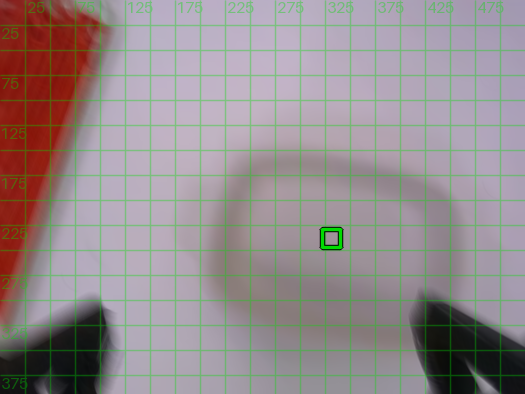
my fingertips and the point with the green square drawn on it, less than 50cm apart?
yes
